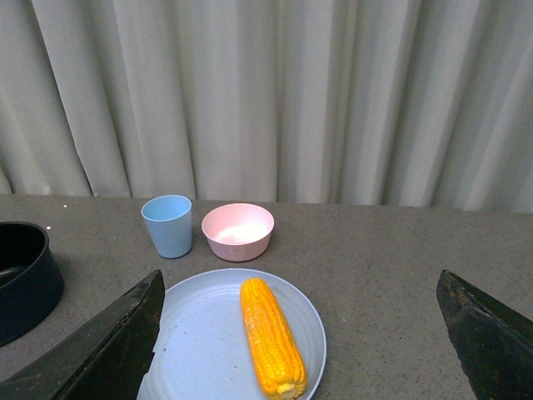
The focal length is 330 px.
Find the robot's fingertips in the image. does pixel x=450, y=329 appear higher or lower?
lower

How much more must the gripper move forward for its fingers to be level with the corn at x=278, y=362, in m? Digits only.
0.129

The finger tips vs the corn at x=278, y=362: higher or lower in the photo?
higher

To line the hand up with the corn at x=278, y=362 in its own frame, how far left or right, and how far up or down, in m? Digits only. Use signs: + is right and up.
0.003, -0.230

